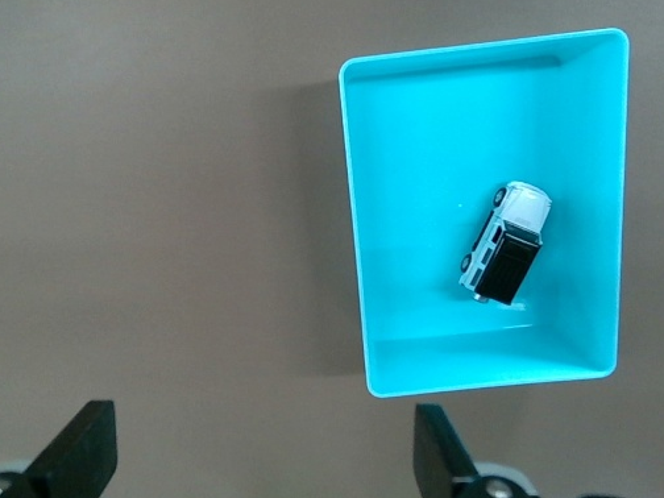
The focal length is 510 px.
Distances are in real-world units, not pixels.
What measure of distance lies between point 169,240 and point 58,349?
7.81 inches

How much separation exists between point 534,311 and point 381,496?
30.3 cm

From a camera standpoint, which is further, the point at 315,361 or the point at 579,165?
the point at 315,361

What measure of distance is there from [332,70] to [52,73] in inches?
11.69

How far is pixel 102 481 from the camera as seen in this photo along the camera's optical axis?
0.141 metres

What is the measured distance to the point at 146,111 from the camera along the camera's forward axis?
52.8 centimetres

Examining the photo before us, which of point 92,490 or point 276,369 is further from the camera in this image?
point 276,369

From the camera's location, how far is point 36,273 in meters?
0.572

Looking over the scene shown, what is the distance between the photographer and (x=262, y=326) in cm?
59.7

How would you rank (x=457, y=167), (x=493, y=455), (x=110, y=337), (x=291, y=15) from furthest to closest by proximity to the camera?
1. (x=493, y=455)
2. (x=110, y=337)
3. (x=457, y=167)
4. (x=291, y=15)

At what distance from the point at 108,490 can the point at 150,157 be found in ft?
1.435

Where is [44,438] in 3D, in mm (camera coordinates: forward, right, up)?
(629, -364, -239)

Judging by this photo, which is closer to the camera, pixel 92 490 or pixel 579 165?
pixel 92 490

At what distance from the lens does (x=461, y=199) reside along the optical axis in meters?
0.565

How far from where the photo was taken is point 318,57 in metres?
0.519

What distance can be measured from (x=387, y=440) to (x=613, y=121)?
43.3 centimetres

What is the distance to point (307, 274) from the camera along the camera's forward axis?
58.2 centimetres

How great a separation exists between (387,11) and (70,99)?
1.136ft

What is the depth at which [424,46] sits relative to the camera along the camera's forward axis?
0.520 m

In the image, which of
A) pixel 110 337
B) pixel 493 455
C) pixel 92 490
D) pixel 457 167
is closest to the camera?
pixel 92 490

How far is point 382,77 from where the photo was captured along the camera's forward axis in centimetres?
52.4

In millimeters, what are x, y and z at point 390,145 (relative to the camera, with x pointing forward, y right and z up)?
(545, 62, 111)

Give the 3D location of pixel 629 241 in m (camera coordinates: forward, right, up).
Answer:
(0.582, 0.330, 0.009)
